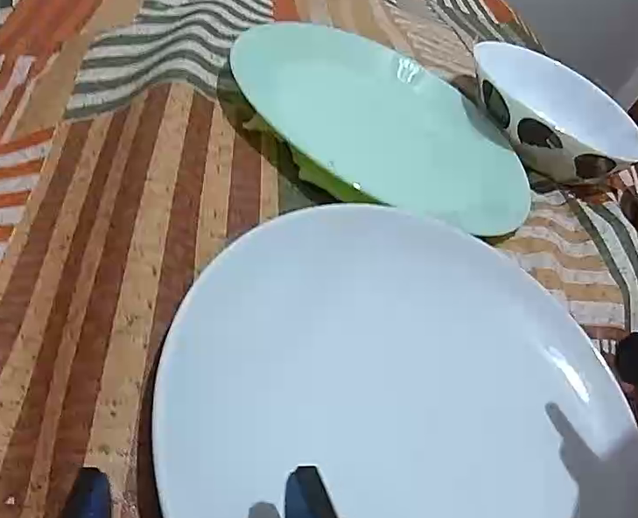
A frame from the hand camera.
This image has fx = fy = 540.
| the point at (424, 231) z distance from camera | 21.7 centimeters |
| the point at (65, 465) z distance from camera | 12.3 centimeters |
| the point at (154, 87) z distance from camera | 25.1 centimeters |
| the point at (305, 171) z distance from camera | 23.2 centimeters |
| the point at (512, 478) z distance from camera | 17.1 centimeters |
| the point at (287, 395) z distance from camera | 15.1 centimeters |
